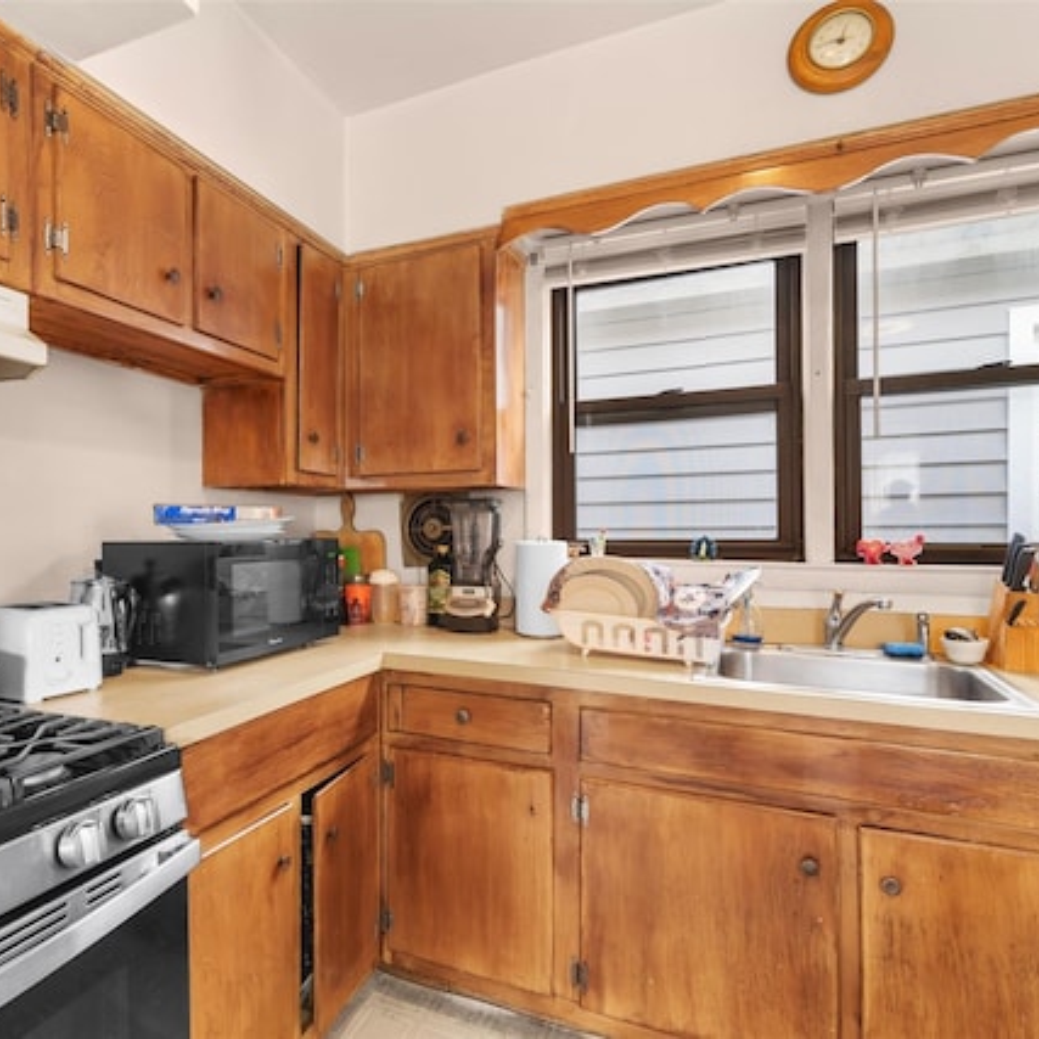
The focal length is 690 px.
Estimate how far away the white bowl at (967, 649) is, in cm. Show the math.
Endpoints: (940, 644), (988, 646)
Physical size ≈ 11.8 cm
Apparent size = √((988 - 940)² + (646 - 644)²) = 48 px
Depth = focal length · physical size / apparent size = 690 · 11.8 / 48 = 169.6 cm
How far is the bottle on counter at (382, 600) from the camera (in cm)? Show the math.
Endpoints: (382, 568), (387, 624)
Physical size ≈ 19.5 cm
Apparent size = √((387 - 382)² + (624 - 568)²) = 56 px
Depth = focal length · physical size / apparent size = 690 · 19.5 / 56 = 240.3 cm
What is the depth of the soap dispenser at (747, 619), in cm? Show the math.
Endpoints: (745, 594), (757, 648)
Physical size ≈ 16.4 cm
Apparent size = √((757 - 745)² + (648 - 594)²) = 55 px
Depth = focal length · physical size / apparent size = 690 · 16.4 / 55 = 205.7 cm
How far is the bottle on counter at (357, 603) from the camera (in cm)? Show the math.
Endpoints: (356, 576), (358, 624)
Physical size ≈ 16.9 cm
Apparent size = √((358 - 356)² + (624 - 576)²) = 48 px
Depth = focal length · physical size / apparent size = 690 · 16.9 / 48 = 242.9 cm
